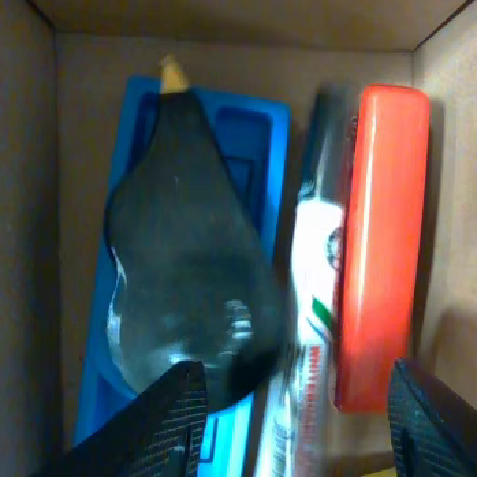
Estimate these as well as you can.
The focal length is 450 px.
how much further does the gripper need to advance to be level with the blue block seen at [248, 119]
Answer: 7.3 cm forward.
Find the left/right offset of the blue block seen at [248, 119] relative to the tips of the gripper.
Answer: 1.5 cm to the left to line up with the blue block seen at [248, 119].
